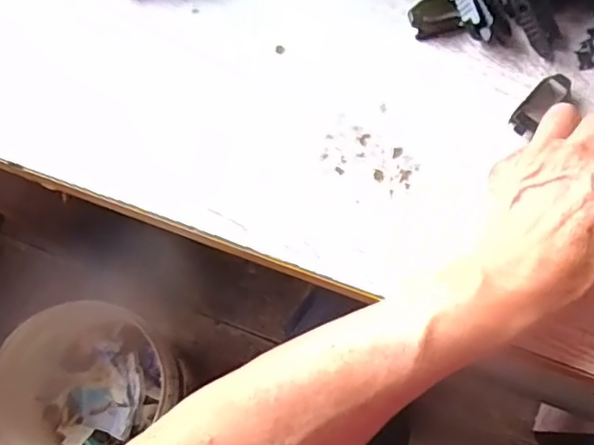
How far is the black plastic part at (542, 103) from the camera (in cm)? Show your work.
Endpoints: (512, 128), (570, 81)
Real span: about 4.9 cm
Span in the image = sqrt((570 - 512)^2 + (128 - 81)^2) = 75 px
Focal length: about 590 px
Distance = focal length * real span / span in the image = 590 * 4.9 / 75 = 38.5 cm
